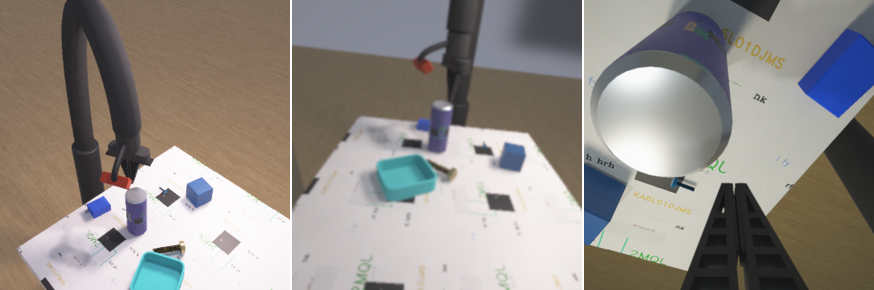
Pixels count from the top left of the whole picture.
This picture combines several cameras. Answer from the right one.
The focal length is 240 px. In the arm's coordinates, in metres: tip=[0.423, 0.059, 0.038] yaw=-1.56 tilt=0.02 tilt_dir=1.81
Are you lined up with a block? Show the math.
Block: pixel (845, 72)
Where the gripper would land: (726, 91)
Error right in the image ≈ 0.087 m
Error up in the image ≈ 0.027 m
Image right, in the arm's axes = (cos(yaw), sin(yaw)) = (cos(-1.56), sin(-1.56)) = (0.011, -1.000)
Image up, in the arm's axes = (-sin(yaw), cos(yaw)) = (1.000, 0.011)
Move = error right · image right + error up · image up = 0.087 · (0.011, -1.000) + 0.027 · (1.000, 0.011) = (0.028, -0.087) m
Target = tip + move = (0.423, 0.059) + (0.028, -0.087) = (0.451, -0.028) m
Length of the move = √(0.028² + (-0.087)²) = 0.091 m
Lined up (within 0.02 m)? 0.091 ≥ 0.02, so no
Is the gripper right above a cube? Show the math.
Cube: pixel (584, 205)
Where the gripper would land: (726, 91)
Error right in the image ≈ -0.134 m
Error up in the image ≈ -0.101 m
Image right, in the arm's axes = (cos(yaw), sin(yaw)) = (cos(-1.56), sin(-1.56)) = (0.011, -1.000)
Image up, in the arm's axes = (-sin(yaw), cos(yaw)) = (1.000, 0.011)
Move = error right · image right + error up · image up = -0.134 · (0.011, -1.000) + (-0.101) · (1.000, 0.011) = (-0.102, 0.133) m
Target = tip + move = (0.423, 0.059) + (-0.102, 0.133) = (0.321, 0.192) m
Length of the move = √((-0.102)² + 0.133²) = 0.168 m
Lined up (within 0.02 m)? 0.168 ≥ 0.02, so no
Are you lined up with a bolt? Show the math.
Bolt: pixel (680, 184)
Where the gripper would land: (726, 91)
Error right in the image ≈ -0.046 m
Error up in the image ≈ -0.109 m
Image right, in the arm's axes = (cos(yaw), sin(yaw)) = (cos(-1.56), sin(-1.56)) = (0.011, -1.000)
Image up, in the arm's axes = (-sin(yaw), cos(yaw)) = (1.000, 0.011)
Move = error right · image right + error up · image up = -0.046 · (0.011, -1.000) + (-0.109) · (1.000, 0.011) = (-0.110, 0.045) m
Target = tip + move = (0.423, 0.059) + (-0.110, 0.045) = (0.313, 0.104) m
Length of the move = √((-0.110)² + 0.045²) = 0.119 m
Lined up (within 0.02 m)? 0.119 ≥ 0.02, so no
